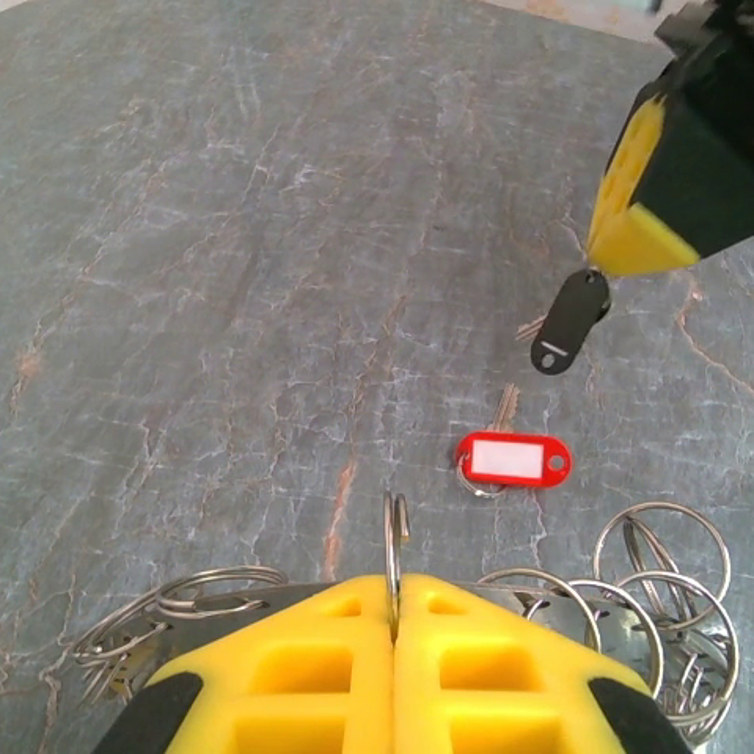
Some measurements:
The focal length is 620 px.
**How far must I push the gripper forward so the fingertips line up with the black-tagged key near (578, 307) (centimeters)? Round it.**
18

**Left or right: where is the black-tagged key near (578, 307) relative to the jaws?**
right

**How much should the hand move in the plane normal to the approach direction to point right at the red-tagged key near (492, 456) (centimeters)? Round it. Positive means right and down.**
[4, 7]

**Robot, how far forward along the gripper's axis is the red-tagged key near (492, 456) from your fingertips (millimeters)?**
156

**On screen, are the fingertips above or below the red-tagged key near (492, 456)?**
below

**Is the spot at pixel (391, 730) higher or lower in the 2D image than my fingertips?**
lower

